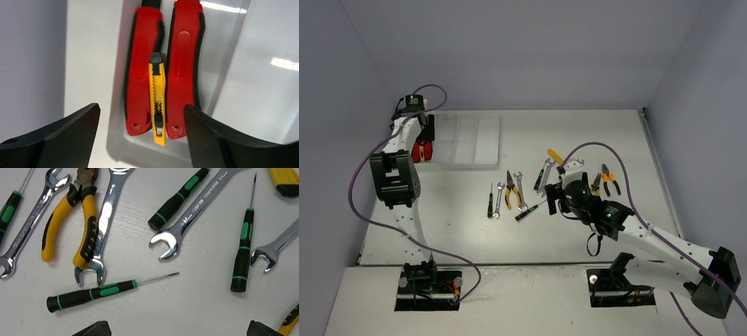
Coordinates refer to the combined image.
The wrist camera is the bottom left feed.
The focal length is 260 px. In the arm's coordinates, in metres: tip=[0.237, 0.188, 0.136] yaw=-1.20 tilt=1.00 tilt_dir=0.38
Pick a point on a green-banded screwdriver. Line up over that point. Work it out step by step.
Green-banded screwdriver: pixel (107, 292)
Spot straight below the gripper: (180, 327)
Error right in the picture ≈ -0.079 m
Error up in the picture ≈ 0.038 m
Picture right, in the arm's axes = (cos(yaw), sin(yaw)) = (cos(-1.20), sin(-1.20)) = (0.362, -0.932)
Picture up, in the arm's axes = (-sin(yaw), cos(yaw)) = (0.932, 0.362)
Move = error right × picture right + error up × picture up = -0.079 × (0.362, -0.932) + 0.038 × (0.932, 0.362) = (0.007, 0.087) m
New position = tip + move = (0.237, 0.188) + (0.007, 0.087) = (0.244, 0.275) m
Length of the move = √(0.007² + 0.087²) = 0.087 m
Lined up already (within 0.02 m)? 0.087 ≥ 0.02, so no
